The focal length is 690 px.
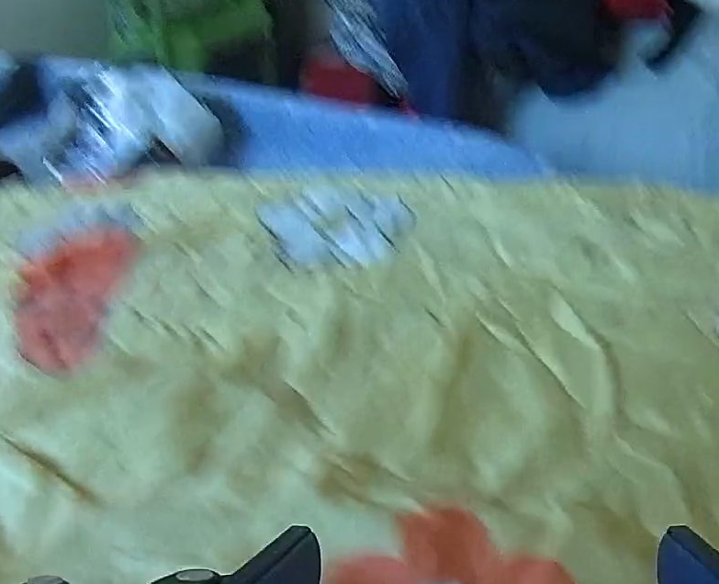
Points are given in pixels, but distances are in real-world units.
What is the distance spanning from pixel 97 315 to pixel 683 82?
1312mm

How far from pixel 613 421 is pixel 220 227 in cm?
30.2

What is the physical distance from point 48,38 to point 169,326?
6.485ft

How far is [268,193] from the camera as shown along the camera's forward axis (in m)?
0.529

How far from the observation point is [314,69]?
152.3 cm

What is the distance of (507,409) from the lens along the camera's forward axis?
325mm

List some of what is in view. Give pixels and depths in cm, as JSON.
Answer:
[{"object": "green chair", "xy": [177, 3], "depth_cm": 183.4}]

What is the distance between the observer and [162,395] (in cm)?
34.0

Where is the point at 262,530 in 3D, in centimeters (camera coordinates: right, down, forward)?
(-4.2, 9.5, 26.8)

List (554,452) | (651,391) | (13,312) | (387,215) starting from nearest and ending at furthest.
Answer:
(554,452), (651,391), (13,312), (387,215)

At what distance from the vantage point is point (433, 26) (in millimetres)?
1257

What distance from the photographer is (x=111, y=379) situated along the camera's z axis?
35.0 cm

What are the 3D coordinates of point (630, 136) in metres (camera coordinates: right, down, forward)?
(0.552, -0.338, 1.337)

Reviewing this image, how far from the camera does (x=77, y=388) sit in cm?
34.5

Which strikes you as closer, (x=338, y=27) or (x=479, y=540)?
(x=479, y=540)

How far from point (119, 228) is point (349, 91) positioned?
1039 mm

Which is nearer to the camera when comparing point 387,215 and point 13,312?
point 13,312

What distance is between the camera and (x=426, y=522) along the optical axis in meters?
0.264
